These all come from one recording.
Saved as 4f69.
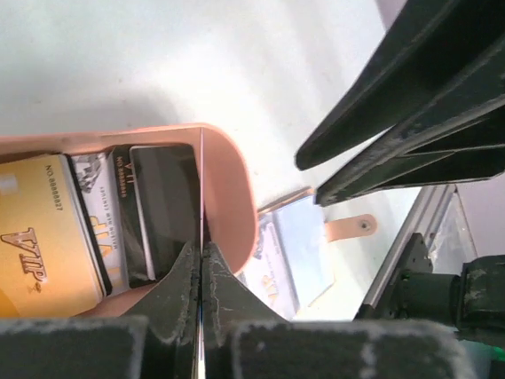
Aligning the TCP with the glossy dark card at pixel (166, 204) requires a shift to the left.
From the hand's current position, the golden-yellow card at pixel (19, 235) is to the left.
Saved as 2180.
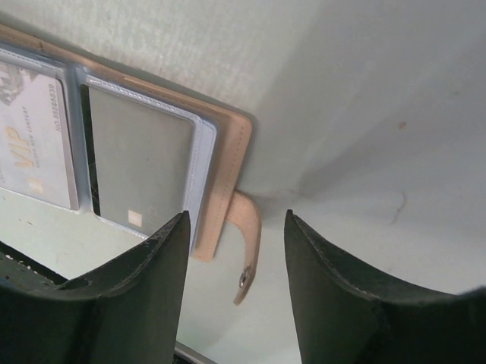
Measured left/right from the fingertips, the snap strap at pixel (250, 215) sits 0.007 m to the right.
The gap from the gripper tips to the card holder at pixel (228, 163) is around 0.027 m.
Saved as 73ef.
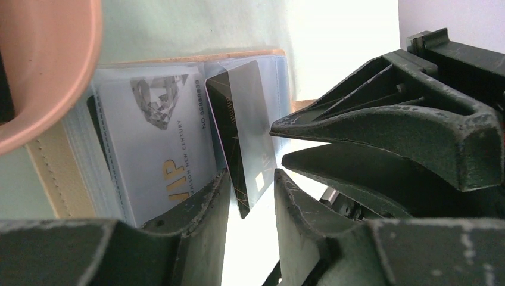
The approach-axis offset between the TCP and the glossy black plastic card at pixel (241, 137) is 0.020 m.
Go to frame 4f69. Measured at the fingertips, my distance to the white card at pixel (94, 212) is 0.100 m.
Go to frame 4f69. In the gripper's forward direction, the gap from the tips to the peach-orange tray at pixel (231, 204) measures 0.094 m.
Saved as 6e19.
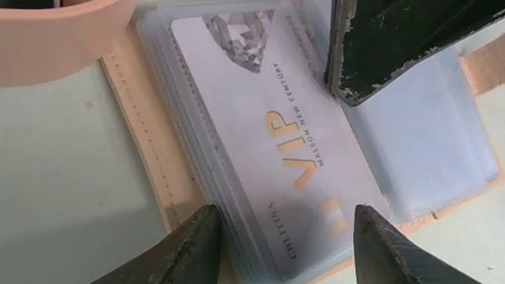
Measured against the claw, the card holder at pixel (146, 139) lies left.
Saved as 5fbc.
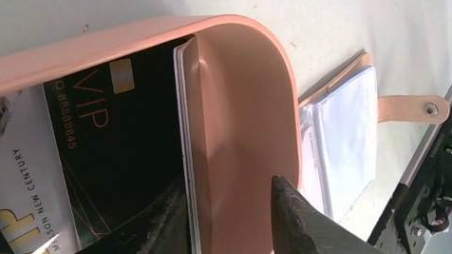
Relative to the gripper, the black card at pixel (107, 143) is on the left.
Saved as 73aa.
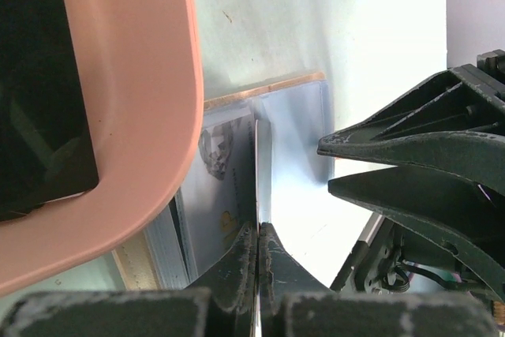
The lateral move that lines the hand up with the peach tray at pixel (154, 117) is 0.029 m to the left.
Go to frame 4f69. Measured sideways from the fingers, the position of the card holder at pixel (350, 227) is 0.148 m to the right.
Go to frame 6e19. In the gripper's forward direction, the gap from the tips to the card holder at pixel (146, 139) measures 0.019 m.
